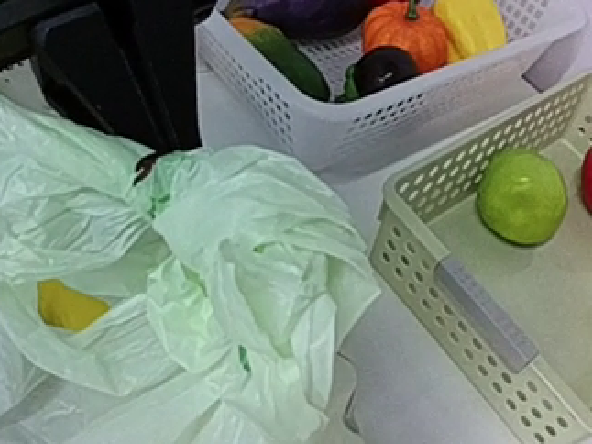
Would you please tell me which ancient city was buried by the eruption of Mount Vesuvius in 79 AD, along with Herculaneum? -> Pompeii
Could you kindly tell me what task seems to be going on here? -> A gripper seems to be handling a thin plastic bag near some produce baskets.
Who is nearer to the camera, point 153,182 or the green basket near 484,320? -> Point 153,182
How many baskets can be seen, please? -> There are two baskets in view.
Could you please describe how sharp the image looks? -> Slightly soft and grainy
